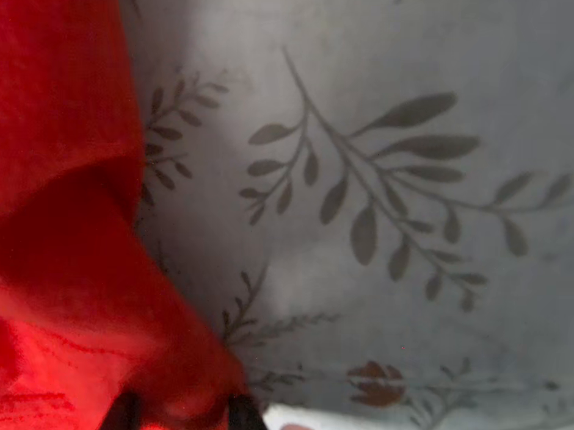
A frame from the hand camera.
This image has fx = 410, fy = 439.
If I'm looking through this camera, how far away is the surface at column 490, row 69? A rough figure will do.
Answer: 7 cm
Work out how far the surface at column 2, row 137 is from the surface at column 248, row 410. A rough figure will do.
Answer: 7 cm
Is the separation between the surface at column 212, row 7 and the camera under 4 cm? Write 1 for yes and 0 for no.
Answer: 0
